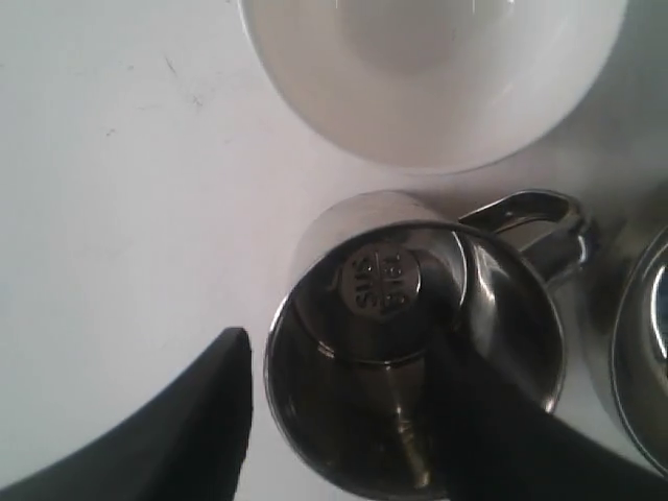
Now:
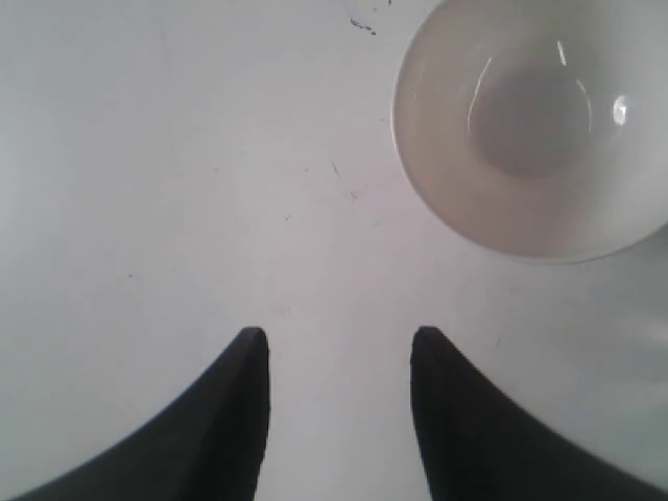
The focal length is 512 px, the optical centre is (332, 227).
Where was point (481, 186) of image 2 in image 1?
[354, 85]
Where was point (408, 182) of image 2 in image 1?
[267, 81]
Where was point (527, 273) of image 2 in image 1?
[407, 188]
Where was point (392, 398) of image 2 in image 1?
[261, 343]
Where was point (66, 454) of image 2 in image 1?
out of view
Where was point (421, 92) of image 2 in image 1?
out of view
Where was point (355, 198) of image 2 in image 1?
[200, 103]
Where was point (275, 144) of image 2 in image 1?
[81, 28]
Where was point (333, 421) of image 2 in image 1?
hidden
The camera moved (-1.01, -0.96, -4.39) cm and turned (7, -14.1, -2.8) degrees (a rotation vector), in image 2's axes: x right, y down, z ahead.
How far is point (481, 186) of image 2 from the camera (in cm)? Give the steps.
In image 1: (354, 85)
Lens distortion: small
With the camera's turn undone = (354, 85) rotated by (-7, 14.1, 2.8) degrees = (488, 151)
Shift in y = 151 - 186 = -35 px
Pixels from centre = 151 - 227 = -76 px
Depth = (focal length * move down - pixels from centre * move ahead) / shift = (512 * (-0.96) - (-76) * (-4.39)) / (-35) = (-491.52 - 333.64) / (-35) = -825.16 / (-35) = 23.6 cm
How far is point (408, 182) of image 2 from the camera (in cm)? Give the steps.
In image 1: (267, 81)
Lens distortion: small
With the camera's turn undone = (267, 81) rotated by (-7, 14.1, 2.8) degrees = (399, 147)
Shift in y = 147 - 182 = -35 px
Pixels from centre = 147 - 227 = -80 px
Depth = (focal length * move down - pixels from centre * move ahead) / shift = (512 * (-0.96) - (-80) * (-4.39)) / (-35) = (-491.52 - 351.2) / (-35) = -842.72 / (-35) = 24.1 cm
